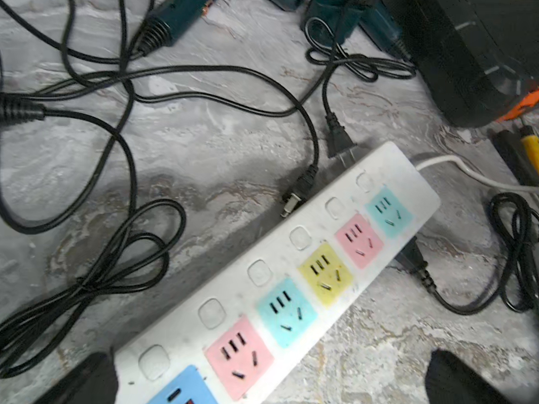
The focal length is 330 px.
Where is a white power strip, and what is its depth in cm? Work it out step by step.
Location: (199, 370)
Edge pixels: (222, 271), (308, 350)
Size in the image = sqrt((308 - 222)^2 + (350 - 271)^2) = 117 px
Real size ≈ 7.7 cm
Distance = focal length * real size / size in the image = 330 * 7.7 / 117 = 21.7 cm
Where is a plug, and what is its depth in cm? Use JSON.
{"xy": [298, 193], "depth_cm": 27.8}
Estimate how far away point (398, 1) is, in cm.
42.4
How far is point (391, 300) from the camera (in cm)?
29.1
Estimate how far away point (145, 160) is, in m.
0.28
